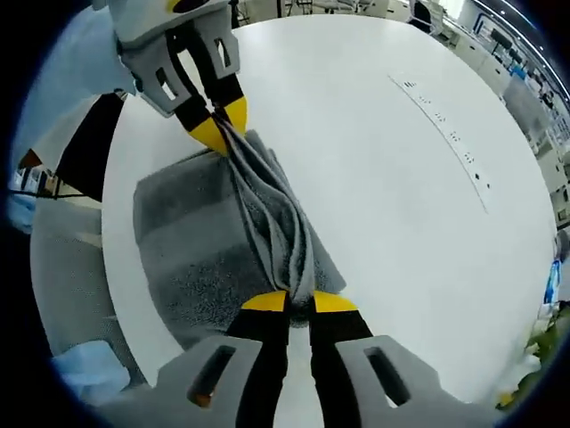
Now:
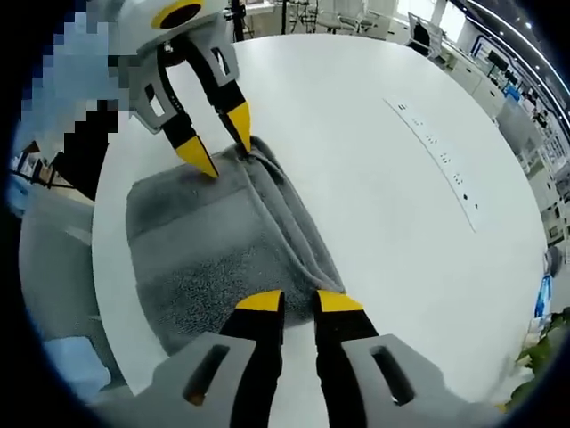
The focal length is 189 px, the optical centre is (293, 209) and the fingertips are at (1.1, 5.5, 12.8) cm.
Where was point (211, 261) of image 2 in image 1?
[218, 259]
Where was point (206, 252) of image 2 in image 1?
[212, 250]
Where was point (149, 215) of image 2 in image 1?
[155, 214]
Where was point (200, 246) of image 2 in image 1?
[207, 244]
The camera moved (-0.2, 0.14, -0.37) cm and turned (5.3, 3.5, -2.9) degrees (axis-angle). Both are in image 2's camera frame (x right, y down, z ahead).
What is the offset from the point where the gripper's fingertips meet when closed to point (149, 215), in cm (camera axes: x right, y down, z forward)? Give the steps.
Same point in image 1: (155, 214)
Lens distortion: too large to triangulate
Estimated depth ≈ 14.4 cm
Right of the camera ≈ -14.0 cm
Down from the camera ≈ 0.6 cm
Offset = (right, down, depth) - fingertips = (-14.0, 0.6, 14.4) - (1.1, 5.5, 12.8) = (-15.1, -4.9, 1.6) cm
Would the fingertips close on that exact spot? no
